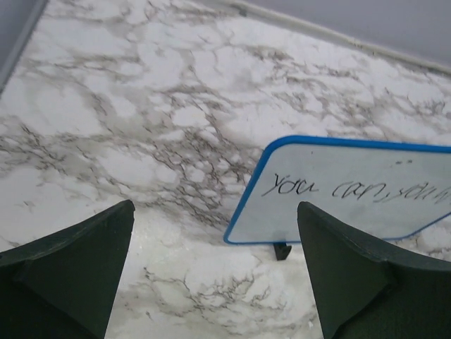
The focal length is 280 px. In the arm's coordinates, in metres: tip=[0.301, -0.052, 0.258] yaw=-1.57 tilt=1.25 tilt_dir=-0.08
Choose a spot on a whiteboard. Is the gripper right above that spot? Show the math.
Whiteboard: pixel (385, 188)
Where the gripper would land: (181, 251)
Gap right in the image ≈ 0.200 m
Gap up in the image ≈ 0.052 m
Image right, in the arm's axes = (cos(yaw), sin(yaw)) = (cos(-1.57), sin(-1.57)) = (0.001, -1.000)
Image up, in the arm's axes = (-sin(yaw), cos(yaw)) = (1.000, 0.001)
Move = gap right · image right + gap up · image up = 0.200 · (0.001, -1.000) + 0.052 · (1.000, 0.001) = (0.052, -0.200) m
New position = tip + move = (0.301, -0.052) + (0.052, -0.200) = (0.353, -0.252) m
Distance to move = √(0.052² + (-0.200)²) = 0.207 m
Lined up (within 0.02 m)? 0.207 ≥ 0.02, so no
